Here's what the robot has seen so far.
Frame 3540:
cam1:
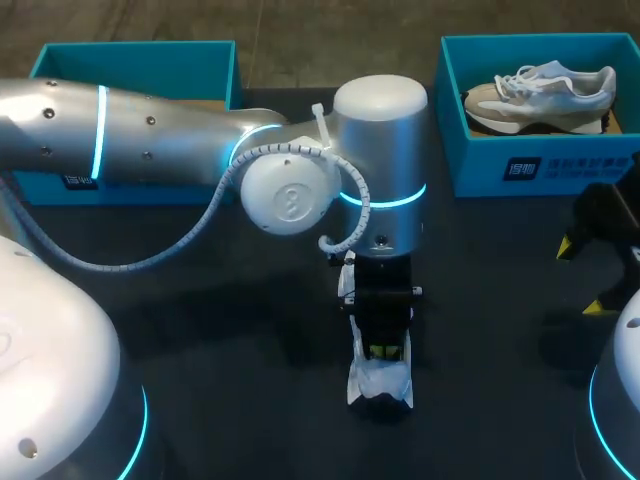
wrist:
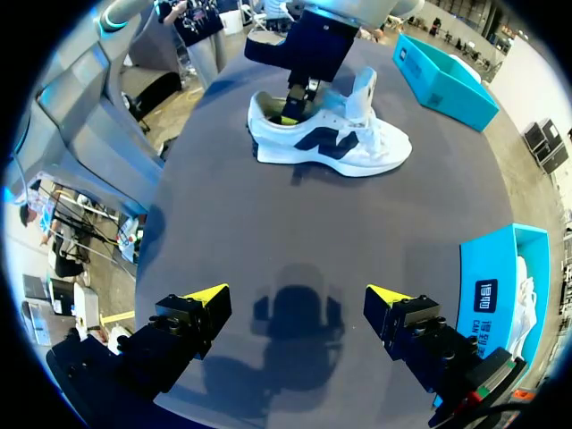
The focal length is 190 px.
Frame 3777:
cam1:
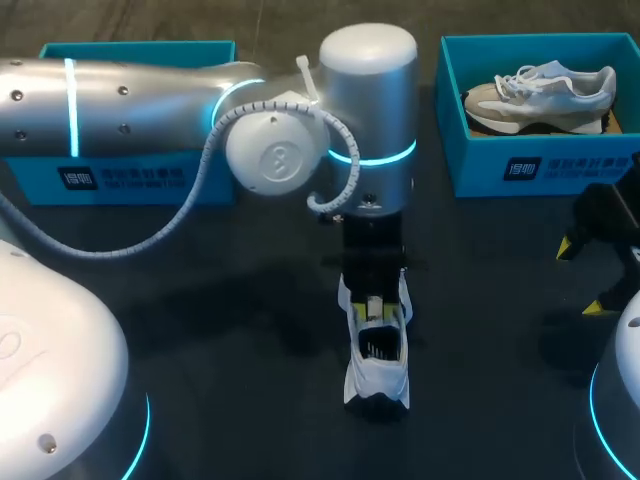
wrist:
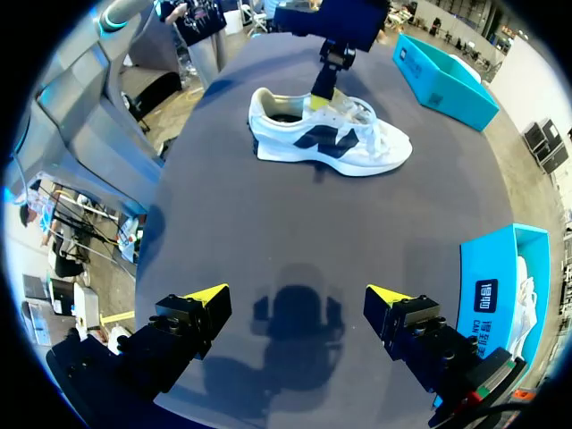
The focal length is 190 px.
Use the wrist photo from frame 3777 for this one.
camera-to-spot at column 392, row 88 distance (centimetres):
41
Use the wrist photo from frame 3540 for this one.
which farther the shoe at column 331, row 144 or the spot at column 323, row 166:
spot at column 323, row 166
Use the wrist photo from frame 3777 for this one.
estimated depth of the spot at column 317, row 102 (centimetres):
22
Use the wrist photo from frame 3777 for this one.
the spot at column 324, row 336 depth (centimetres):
24
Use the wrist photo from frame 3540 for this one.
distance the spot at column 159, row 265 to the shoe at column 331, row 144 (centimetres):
37
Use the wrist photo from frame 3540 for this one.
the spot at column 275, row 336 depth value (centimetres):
24
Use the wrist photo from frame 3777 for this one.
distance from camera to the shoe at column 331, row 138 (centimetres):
26
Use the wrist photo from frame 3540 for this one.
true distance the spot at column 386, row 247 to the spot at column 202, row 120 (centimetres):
49
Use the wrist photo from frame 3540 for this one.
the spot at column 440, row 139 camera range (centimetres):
35
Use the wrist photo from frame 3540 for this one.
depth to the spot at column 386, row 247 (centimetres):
28
